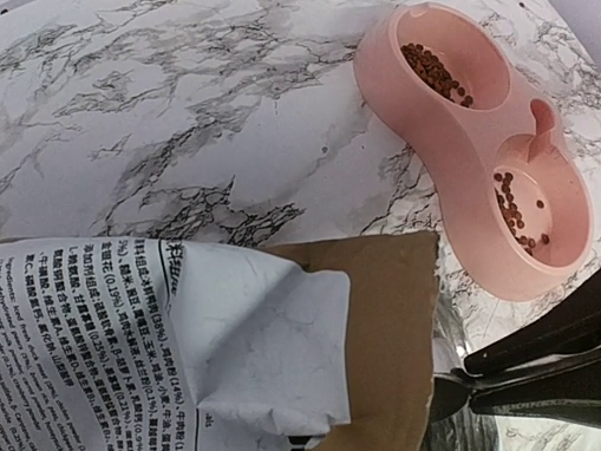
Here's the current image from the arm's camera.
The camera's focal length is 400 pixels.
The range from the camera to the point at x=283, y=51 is 33.9 centimeters.
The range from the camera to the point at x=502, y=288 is 30.3 centimeters.
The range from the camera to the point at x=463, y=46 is 36.0 centimeters.
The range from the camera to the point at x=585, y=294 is 10.7 centimeters.
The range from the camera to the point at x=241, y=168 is 29.8 centimeters.
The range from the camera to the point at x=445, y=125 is 30.0 centimeters.
